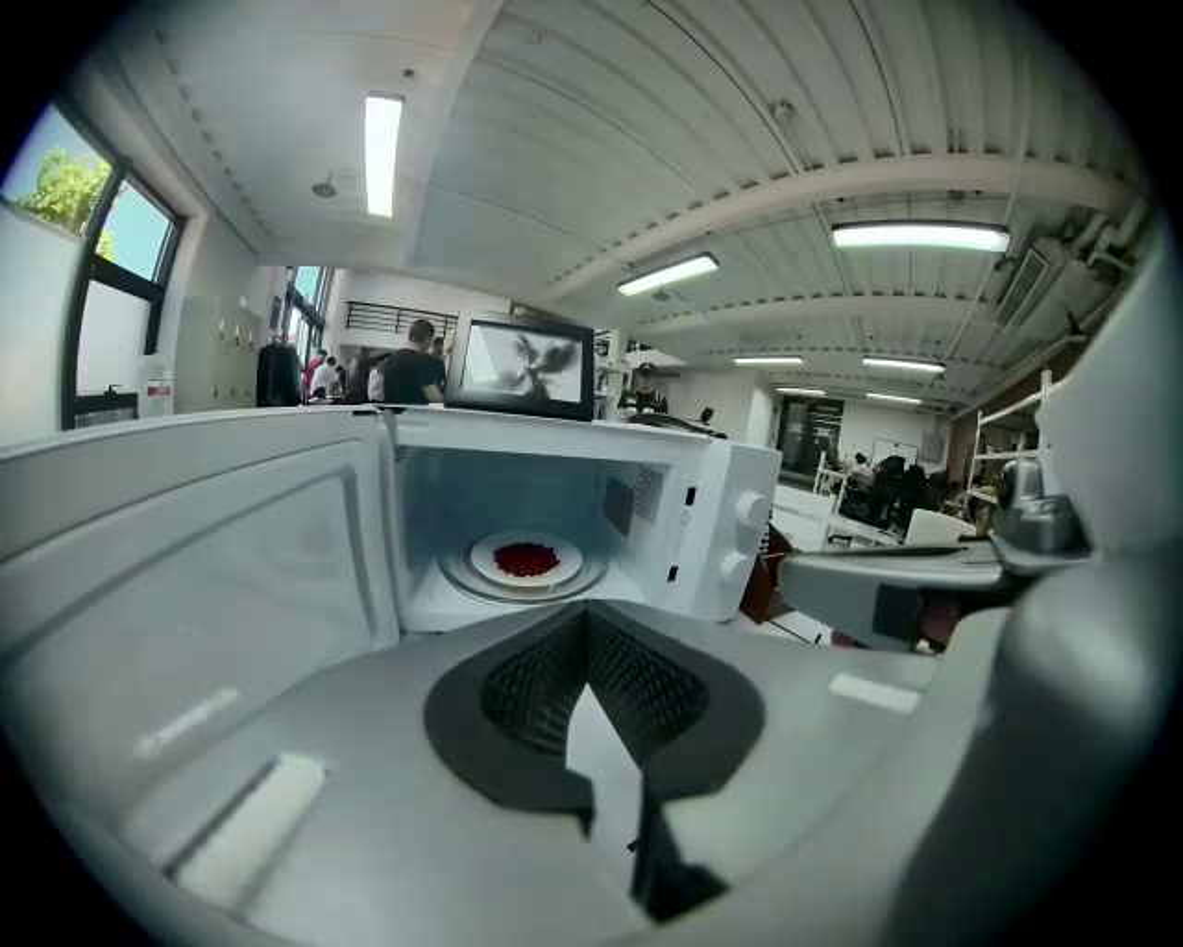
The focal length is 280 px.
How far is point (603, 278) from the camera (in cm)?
293.9
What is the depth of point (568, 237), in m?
2.341
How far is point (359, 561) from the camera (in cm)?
17.5
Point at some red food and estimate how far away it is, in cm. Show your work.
Pixel: (527, 561)
Edges: (494, 559), (559, 559)
Size in pixels = 559 - 494 = 65 px
Physical size ≈ 8.8 cm
Depth = focal length × physical size / size in pixels = 280 × 8.8 / 65 = 37.9 cm
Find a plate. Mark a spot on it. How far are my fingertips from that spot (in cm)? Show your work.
Where the fingertips would meet: at (604, 597), depth ≈ 11.0 cm
Plate: at (483, 561), depth ≈ 34.5 cm
Ahead = object depth - fingertip depth = 34.5 - 11.0 = 23.5 cm
Right of the fingertips ≈ -14.2 cm
Down from the fingertips ≈ 6.9 cm
Total distance = √(ahead² + right² + down²) = √(23.5² + (-14.2)² + 6.9²) = 28.3 cm
